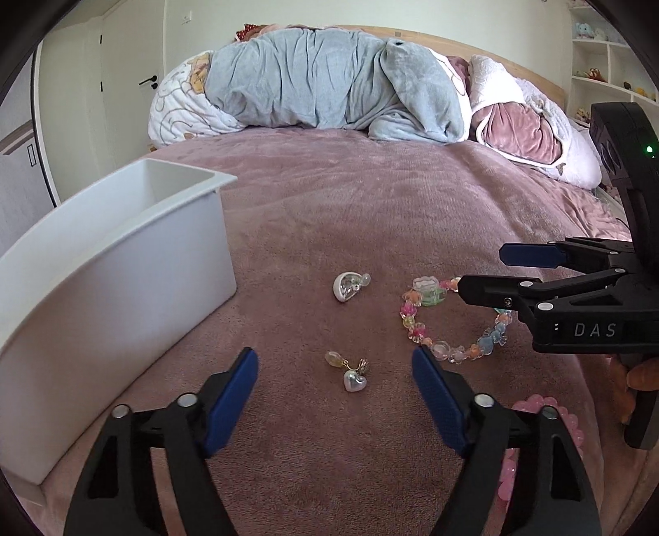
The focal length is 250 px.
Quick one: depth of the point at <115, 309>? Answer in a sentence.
The depth is 9.7 cm.

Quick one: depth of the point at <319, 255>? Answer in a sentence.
The depth is 20.9 cm.

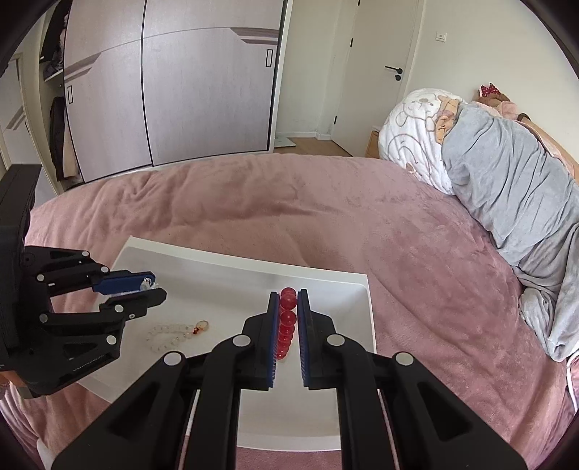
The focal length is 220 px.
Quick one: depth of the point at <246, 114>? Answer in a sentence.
The depth is 139.0 cm.

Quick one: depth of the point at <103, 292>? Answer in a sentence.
The depth is 13.2 cm.

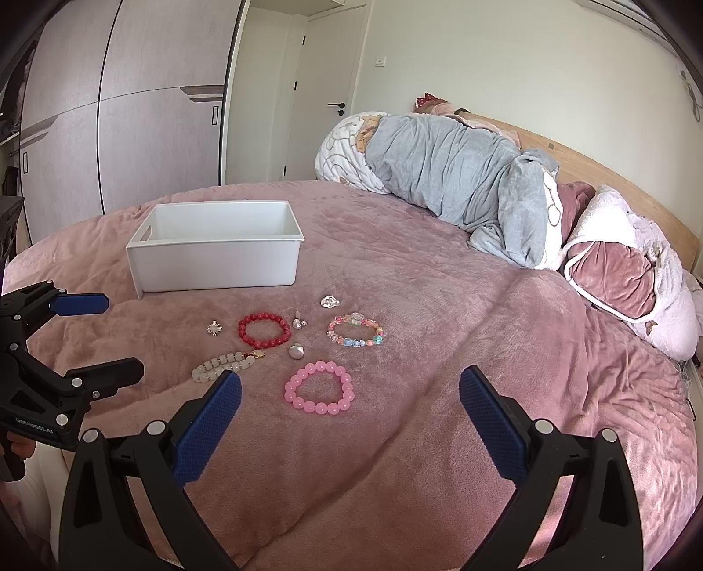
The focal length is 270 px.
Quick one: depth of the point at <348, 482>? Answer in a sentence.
The depth is 20.0 cm.

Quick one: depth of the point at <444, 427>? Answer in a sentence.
The depth is 24.0 cm.

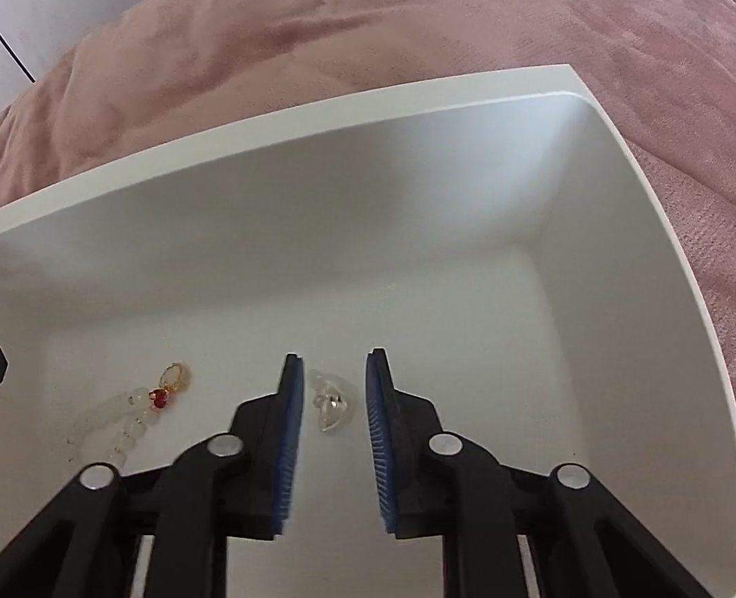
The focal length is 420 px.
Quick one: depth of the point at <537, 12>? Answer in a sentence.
The depth is 27.1 cm.

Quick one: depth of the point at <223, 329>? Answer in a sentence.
The depth is 19.8 cm.

